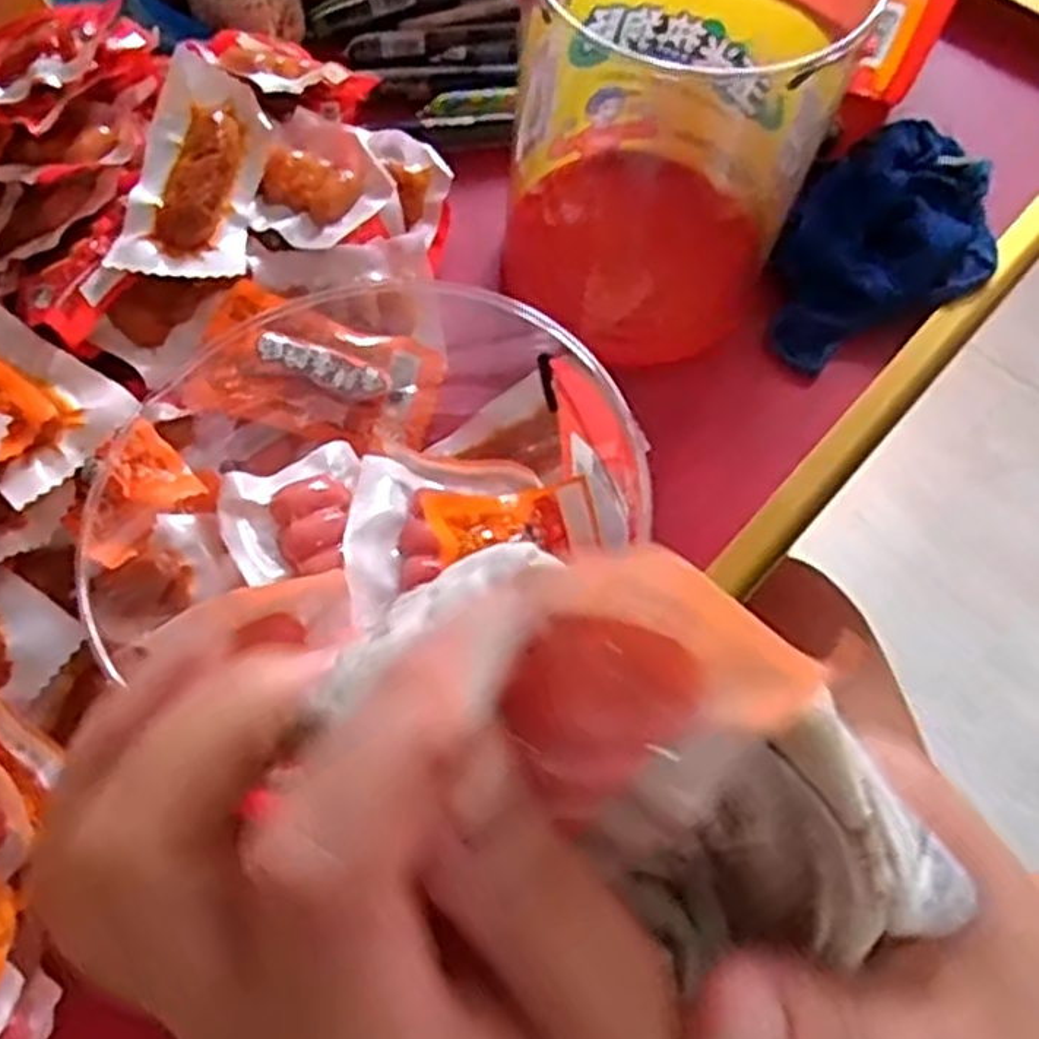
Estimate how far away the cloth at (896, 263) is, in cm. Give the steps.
Edge pixels: (772, 280), (990, 164)
Real span ~ 12.8 cm
Span in the image = sqrt((990 - 772)**2 + (280 - 164)**2) = 247 px
Focal length ~ 990 px
Depth = focal length * real span / span in the image = 990 * 12.8 / 247 = 51.3 cm
